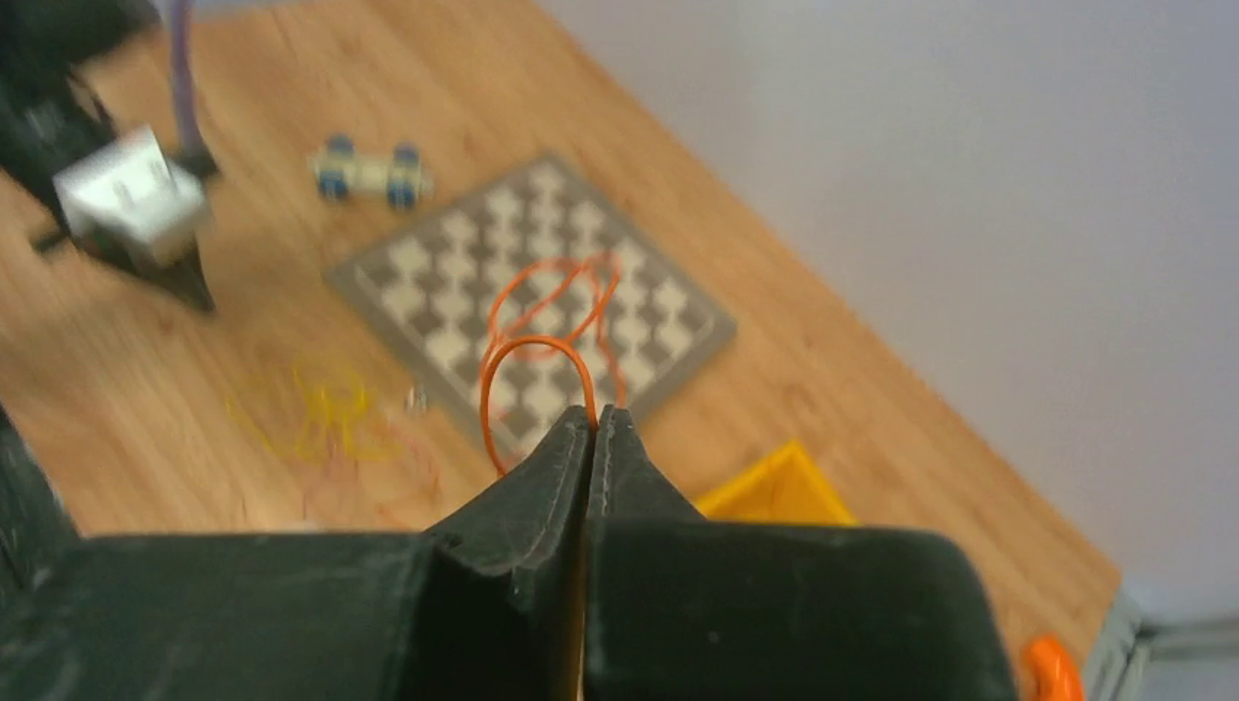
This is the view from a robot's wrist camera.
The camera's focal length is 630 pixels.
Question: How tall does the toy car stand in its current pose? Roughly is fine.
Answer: 25 mm.

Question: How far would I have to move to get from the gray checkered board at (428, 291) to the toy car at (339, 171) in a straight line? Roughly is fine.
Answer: 162 mm.

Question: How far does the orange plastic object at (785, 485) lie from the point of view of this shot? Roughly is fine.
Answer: 540 mm.

